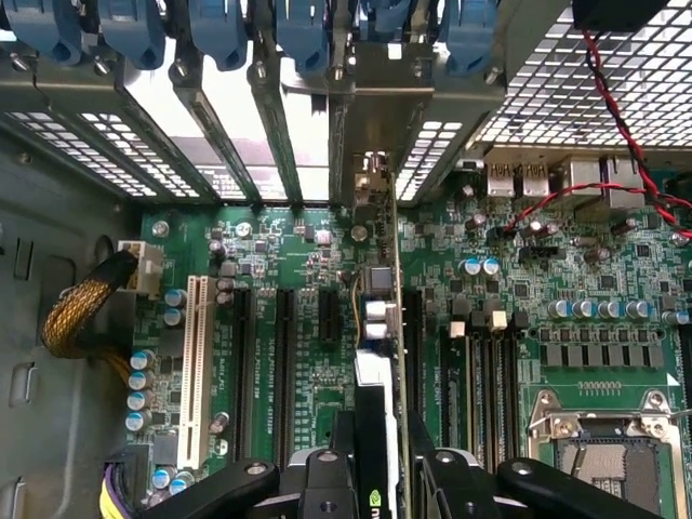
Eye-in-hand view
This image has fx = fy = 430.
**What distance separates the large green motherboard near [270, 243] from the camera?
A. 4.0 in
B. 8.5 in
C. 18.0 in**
B.

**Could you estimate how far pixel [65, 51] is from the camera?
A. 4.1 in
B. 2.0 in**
A.

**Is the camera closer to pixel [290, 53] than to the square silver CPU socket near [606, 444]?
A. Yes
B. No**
A.

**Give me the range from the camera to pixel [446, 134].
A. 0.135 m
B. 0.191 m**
A.

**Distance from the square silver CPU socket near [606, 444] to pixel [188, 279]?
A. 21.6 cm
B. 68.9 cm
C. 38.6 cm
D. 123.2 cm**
A.

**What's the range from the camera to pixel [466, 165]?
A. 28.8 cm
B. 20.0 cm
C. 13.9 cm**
B.

